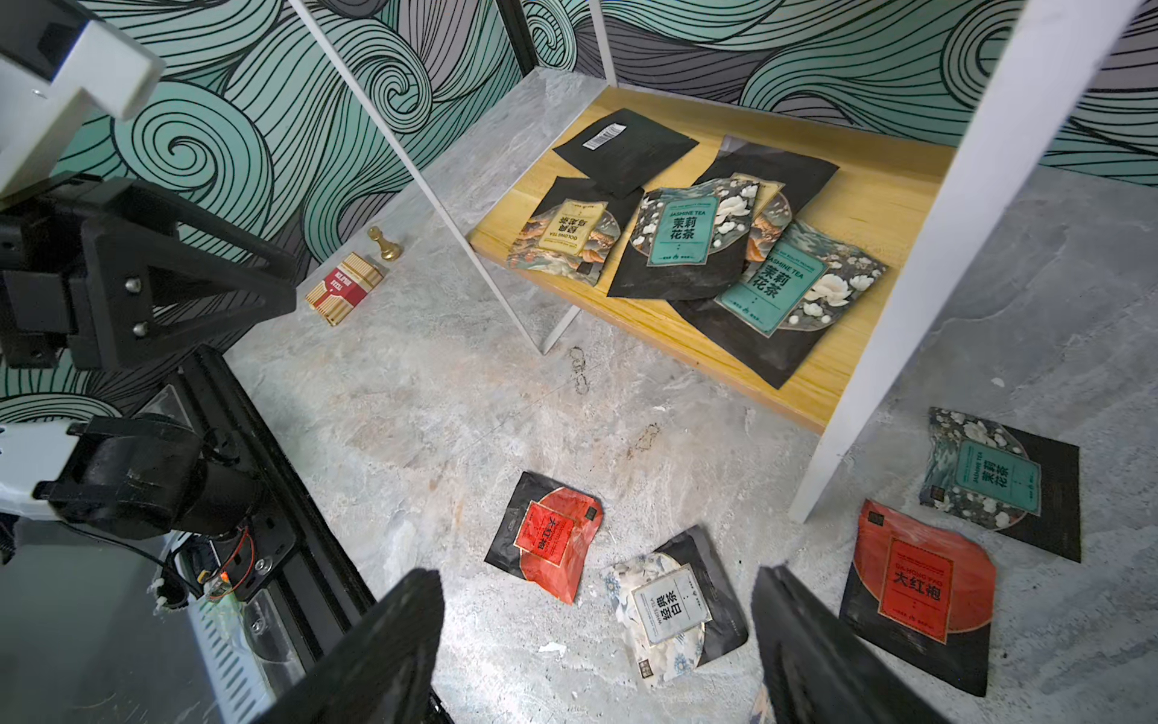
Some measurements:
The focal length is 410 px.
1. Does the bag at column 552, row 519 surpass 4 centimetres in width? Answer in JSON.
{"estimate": true}
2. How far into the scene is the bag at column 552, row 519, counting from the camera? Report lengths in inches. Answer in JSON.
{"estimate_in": 14.0}
